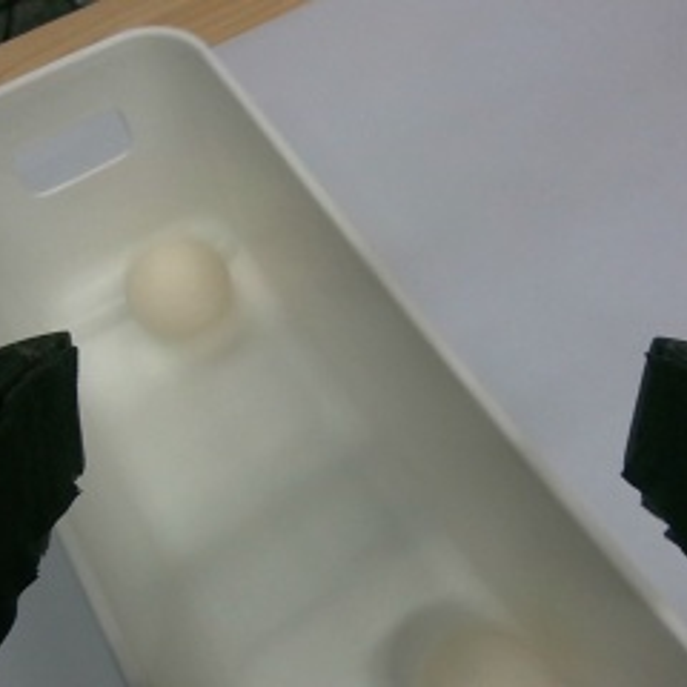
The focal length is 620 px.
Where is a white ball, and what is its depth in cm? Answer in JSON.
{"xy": [482, 656], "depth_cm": 19.3}
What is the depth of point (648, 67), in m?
0.302
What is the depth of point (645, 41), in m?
0.309
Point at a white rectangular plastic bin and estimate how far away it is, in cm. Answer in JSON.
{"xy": [322, 533], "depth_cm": 21.8}
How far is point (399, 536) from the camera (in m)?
0.215
